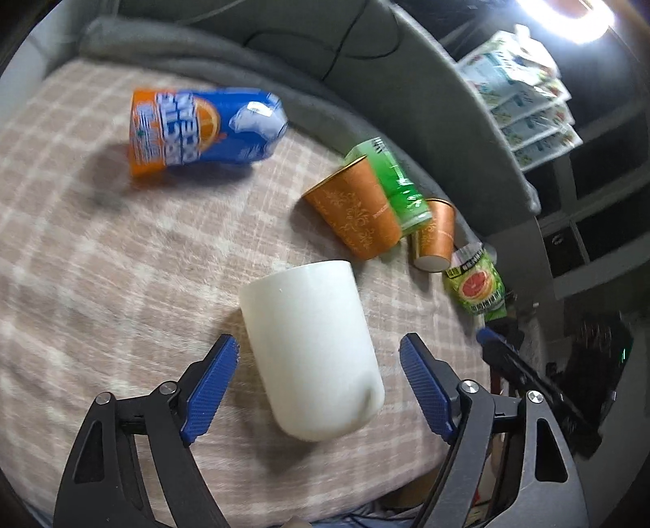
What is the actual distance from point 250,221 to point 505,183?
1.411 feet

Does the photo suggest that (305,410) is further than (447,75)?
No

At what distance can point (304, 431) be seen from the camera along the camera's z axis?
113mm

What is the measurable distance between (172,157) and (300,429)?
0.605ft

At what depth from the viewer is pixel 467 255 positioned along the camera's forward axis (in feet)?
1.094

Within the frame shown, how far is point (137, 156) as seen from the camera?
112 millimetres

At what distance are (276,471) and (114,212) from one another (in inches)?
8.47

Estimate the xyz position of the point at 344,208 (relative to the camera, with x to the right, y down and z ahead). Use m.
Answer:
(0.020, -0.052, 0.204)

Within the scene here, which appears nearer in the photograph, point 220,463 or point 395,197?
point 220,463

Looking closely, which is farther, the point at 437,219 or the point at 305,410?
the point at 437,219

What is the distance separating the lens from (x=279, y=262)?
20.0cm

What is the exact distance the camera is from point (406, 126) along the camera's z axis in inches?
11.46

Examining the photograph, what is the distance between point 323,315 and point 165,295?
10.2 cm

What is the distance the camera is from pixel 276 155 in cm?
23.6

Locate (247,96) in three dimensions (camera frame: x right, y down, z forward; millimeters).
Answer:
(-55, -130, 149)

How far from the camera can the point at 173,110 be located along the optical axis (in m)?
0.113

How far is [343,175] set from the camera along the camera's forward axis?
0.191 meters

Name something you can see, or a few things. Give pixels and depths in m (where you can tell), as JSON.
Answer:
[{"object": "checked blanket", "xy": [102, 252]}, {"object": "plain white cup", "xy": [313, 349], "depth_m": 0.116}]
